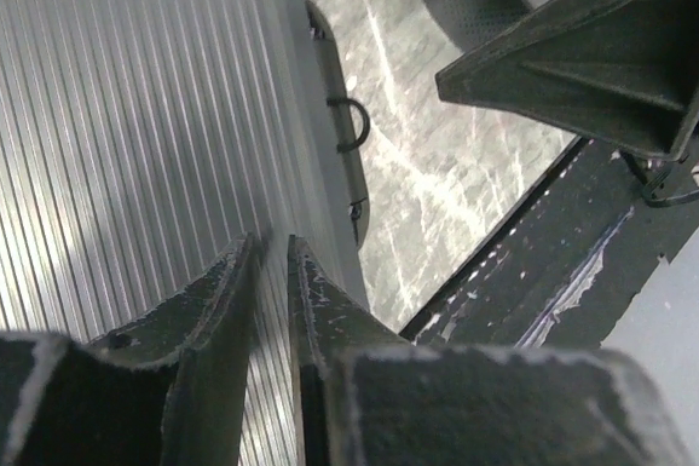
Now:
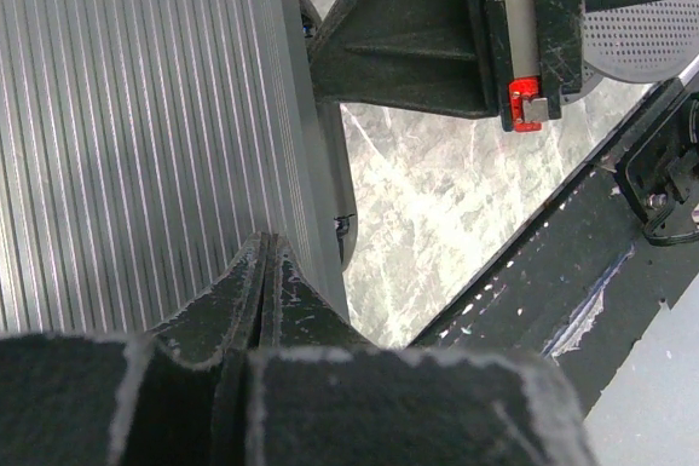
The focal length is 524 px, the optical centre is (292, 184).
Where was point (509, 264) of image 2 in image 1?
[512, 232]
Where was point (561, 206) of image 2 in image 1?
[562, 174]
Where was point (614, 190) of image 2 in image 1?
[614, 155]
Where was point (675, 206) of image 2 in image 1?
[674, 166]
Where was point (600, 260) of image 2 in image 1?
[600, 222]
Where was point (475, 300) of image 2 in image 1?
[480, 267]
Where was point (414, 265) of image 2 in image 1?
[422, 239]
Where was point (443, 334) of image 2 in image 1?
[450, 300]
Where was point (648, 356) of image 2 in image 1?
[647, 308]
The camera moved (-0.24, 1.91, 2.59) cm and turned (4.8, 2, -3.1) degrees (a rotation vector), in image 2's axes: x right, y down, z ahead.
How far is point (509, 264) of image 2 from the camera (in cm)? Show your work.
Match in image 1: (512, 232)
Lens distortion: small
Corrected for the turn = (512, 232) rotated by (-4.8, -2, 3.1) degrees = (489, 287)
Disparity in y = 287 − 264 = 23 px
Pixels from centre = 287 − 184 = 103 px
Depth = (focal length × move down − pixels from centre × move ahead) / disparity = (524 × 1.91 − 103 × 2.59) / 23 = (1000.84 − 266.77) / 23 = 734.07 / 23 = 31.9 cm
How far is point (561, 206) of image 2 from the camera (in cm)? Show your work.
Match in image 1: (562, 174)
Lens distortion: small
Corrected for the turn = (562, 174) rotated by (-4.8, -2, 3.1) degrees = (539, 232)
Disparity in y = 232 − 206 = 26 px
Pixels from centre = 232 − 184 = 48 px
Depth = (focal length × move down − pixels from centre × move ahead) / disparity = (524 × 1.91 − 48 × 2.59) / 26 = (1000.84 − 124.32) / 26 = 876.52 / 26 = 33.7 cm
